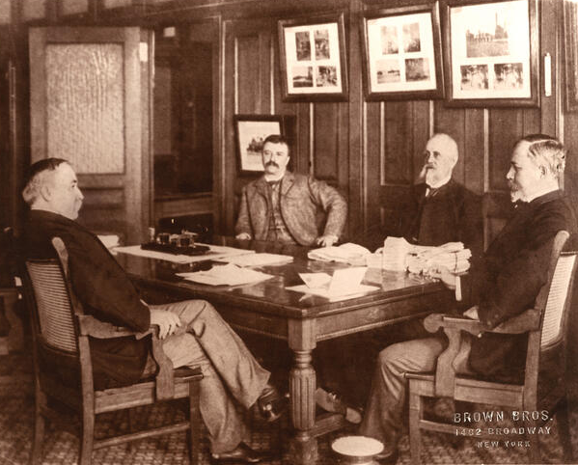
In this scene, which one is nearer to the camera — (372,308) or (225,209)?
(372,308)

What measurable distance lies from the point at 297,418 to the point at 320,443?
20.4 inches

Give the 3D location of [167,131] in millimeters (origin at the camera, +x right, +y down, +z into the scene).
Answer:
(-1143, -948, 7359)

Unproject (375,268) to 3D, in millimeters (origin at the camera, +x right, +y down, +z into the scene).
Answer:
(372, 155, 3355)

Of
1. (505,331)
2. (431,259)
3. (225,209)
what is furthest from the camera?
(225,209)

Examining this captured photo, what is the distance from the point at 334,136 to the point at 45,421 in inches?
101

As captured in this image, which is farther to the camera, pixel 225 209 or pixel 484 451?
pixel 225 209

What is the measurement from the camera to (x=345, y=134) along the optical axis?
4929 mm

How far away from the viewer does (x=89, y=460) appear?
9.12ft

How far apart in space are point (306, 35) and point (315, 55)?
139 millimetres

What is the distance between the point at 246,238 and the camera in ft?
14.7

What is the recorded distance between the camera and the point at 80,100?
534 centimetres

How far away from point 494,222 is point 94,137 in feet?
9.08

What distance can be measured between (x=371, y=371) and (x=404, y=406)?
0.71 metres

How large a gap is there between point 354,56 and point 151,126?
1.64 metres

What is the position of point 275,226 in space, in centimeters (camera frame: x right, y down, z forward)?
(-8, -4, 471)

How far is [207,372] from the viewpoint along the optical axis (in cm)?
300

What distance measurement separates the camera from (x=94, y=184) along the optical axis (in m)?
5.40

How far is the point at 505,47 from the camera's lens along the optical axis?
3883 millimetres

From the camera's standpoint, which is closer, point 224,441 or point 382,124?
point 224,441

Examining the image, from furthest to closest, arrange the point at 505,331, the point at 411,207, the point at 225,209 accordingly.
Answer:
1. the point at 225,209
2. the point at 411,207
3. the point at 505,331

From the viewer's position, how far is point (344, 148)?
4.94m

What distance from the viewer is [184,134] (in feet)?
23.8
